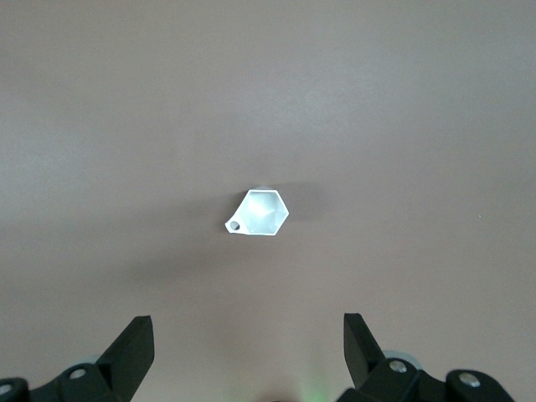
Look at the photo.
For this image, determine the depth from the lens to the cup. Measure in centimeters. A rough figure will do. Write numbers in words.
Fifty-eight centimetres

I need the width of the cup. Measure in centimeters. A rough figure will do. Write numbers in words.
Nine centimetres

